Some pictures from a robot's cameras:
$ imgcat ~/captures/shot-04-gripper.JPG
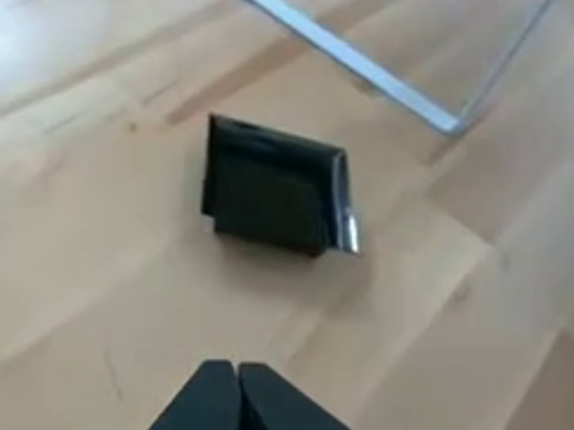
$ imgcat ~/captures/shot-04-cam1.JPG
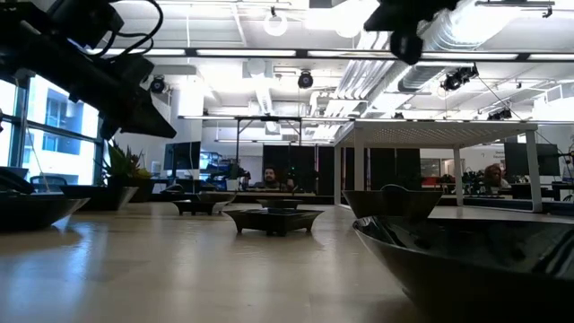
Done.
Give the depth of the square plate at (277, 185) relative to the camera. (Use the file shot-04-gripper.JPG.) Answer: 0.319 m
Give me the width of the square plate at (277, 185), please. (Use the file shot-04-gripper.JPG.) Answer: 0.061 m
